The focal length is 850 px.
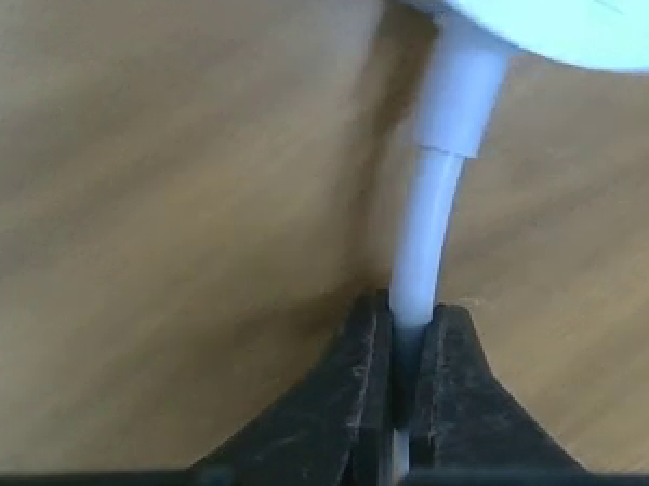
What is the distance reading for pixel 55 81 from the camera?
0.402ft

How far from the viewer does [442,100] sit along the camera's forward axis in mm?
120

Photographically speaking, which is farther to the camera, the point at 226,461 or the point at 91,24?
the point at 91,24

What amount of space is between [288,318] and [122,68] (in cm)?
5.0

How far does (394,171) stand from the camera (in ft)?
0.464

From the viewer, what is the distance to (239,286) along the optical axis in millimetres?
142

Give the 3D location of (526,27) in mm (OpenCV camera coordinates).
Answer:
(25, -27, 103)

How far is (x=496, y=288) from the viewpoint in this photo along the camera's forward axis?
0.512 ft

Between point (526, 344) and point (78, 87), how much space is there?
9.3 centimetres

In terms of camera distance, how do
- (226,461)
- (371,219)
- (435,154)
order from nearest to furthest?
(226,461)
(435,154)
(371,219)

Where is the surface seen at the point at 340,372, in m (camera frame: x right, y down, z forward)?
(0.002, 0.016, 0.107)

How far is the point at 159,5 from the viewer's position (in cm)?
12.2

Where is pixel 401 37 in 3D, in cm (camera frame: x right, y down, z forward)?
(1.2, -3.2, 13.3)

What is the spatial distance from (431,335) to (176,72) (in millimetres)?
53

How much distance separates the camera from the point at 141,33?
123 millimetres

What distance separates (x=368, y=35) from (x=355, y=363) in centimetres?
5.2

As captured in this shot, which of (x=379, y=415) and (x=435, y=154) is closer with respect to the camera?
(x=379, y=415)

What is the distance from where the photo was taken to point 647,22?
107 mm

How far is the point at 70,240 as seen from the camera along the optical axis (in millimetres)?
132

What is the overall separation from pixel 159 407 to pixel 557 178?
8.0cm

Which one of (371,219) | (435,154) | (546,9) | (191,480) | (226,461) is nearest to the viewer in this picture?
(191,480)

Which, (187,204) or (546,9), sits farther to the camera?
(187,204)

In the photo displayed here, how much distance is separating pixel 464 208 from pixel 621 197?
0.033m
